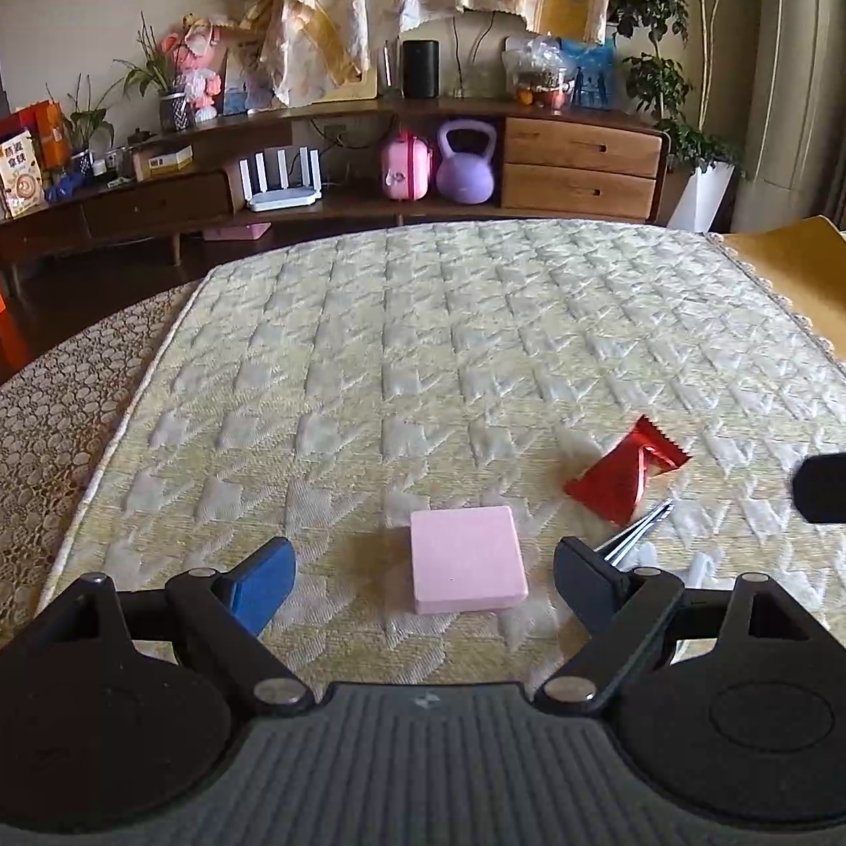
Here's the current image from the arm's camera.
The straight-line distance between the pink block seen at [465, 551] and the wooden sideboard seen at [571, 162] is 1.5 m.
The camera is separated from the pink block seen at [465, 551] by 0.2 m.
